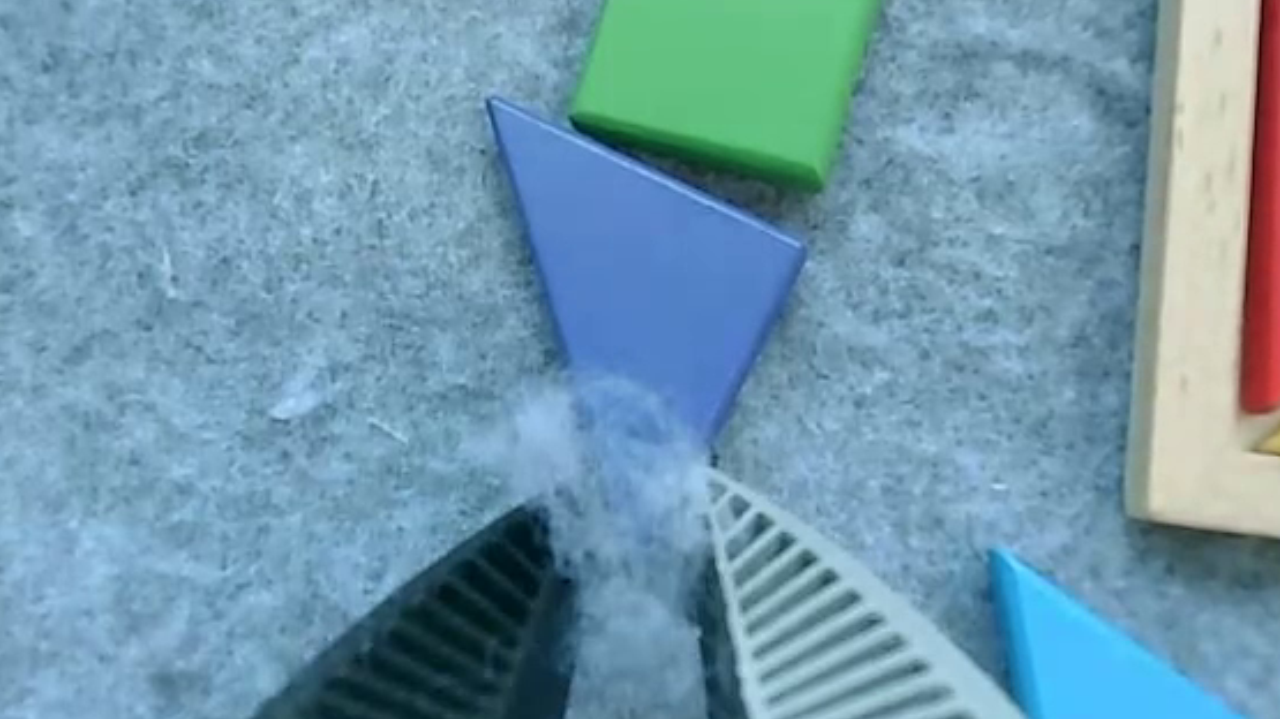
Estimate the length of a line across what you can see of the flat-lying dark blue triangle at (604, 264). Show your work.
Actual size ~ 2.5 cm
Edge pixels: (562, 349), (652, 170)
Apparent size = sqrt((652 - 562)**2 + (349 - 170)**2) = 200 px
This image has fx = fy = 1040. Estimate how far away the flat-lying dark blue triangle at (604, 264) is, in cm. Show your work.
Distance = focal length * actual size / apparent size = 1040 * 2.5 / 200 = 13.0 cm
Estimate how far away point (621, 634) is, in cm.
11.7
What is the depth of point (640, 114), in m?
0.13
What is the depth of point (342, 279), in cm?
14.3
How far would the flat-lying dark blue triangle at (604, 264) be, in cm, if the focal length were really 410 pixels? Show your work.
Distance = focal length * actual size / apparent size = 410 * 2.5 / 200 = 5.1 cm
